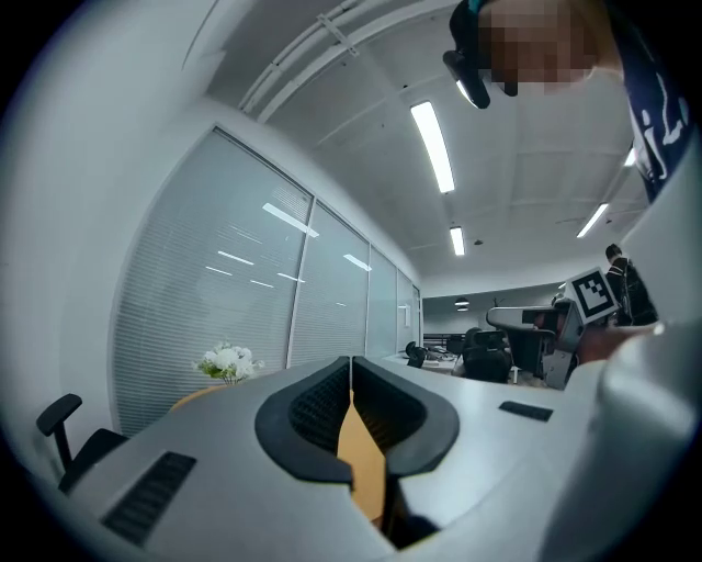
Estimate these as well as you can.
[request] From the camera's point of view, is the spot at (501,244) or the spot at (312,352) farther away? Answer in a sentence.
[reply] I think the spot at (501,244).
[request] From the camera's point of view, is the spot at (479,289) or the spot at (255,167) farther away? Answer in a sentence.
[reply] I think the spot at (479,289).
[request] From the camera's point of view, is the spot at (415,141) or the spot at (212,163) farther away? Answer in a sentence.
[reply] I think the spot at (415,141).
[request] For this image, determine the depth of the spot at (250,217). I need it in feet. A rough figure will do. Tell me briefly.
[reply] About 3 feet.
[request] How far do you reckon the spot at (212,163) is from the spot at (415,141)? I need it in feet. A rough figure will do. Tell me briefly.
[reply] Somewhere around 8 feet.
